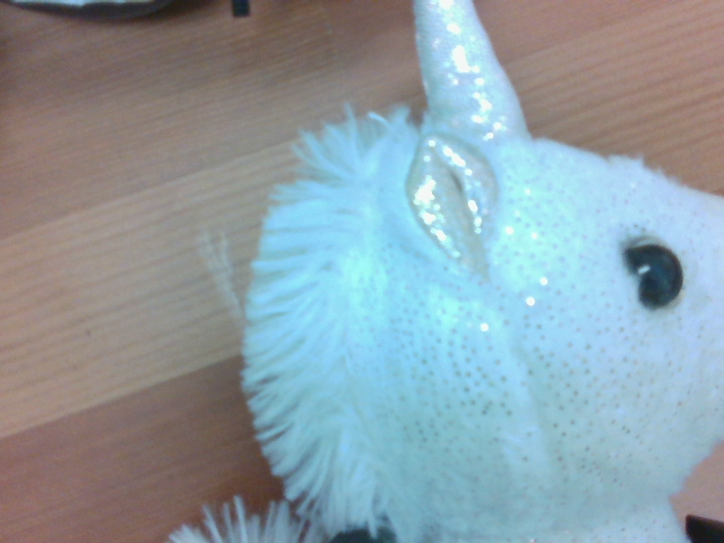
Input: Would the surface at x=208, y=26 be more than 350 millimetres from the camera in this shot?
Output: Nope.
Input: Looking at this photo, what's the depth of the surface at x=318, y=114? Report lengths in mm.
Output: From the lens, the surface at x=318, y=114 is about 160 millimetres away.
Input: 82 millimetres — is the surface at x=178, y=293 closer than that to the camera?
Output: Nope.
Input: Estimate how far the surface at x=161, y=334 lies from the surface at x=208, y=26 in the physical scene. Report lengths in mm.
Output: The Euclidean distance from the surface at x=208, y=26 to the surface at x=161, y=334 measures 72 millimetres.
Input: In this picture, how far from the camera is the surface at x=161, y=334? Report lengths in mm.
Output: The distance from the camera to the surface at x=161, y=334 is 160 millimetres.
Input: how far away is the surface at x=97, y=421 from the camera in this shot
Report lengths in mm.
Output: In this image, the depth of the surface at x=97, y=421 is roughly 159 millimetres.
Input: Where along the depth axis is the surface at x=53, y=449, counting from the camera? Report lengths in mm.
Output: From the lens, the surface at x=53, y=449 is about 159 millimetres away.
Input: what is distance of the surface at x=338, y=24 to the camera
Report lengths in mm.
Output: The picture puts the surface at x=338, y=24 at a depth of 161 millimetres.
